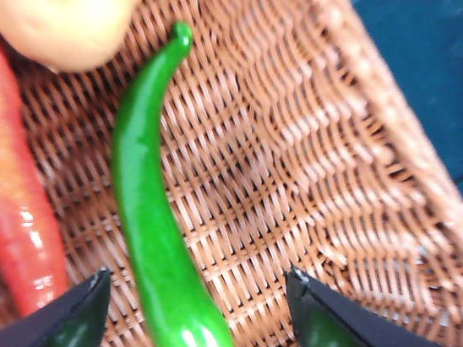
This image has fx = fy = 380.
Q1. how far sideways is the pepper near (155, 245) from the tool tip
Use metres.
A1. left 0.018 metres

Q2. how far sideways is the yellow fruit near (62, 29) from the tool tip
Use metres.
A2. left 0.053 metres

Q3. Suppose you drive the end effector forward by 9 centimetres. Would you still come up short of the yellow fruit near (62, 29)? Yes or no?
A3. no

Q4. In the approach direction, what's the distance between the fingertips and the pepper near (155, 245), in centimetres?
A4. approximately 2.5 centimetres

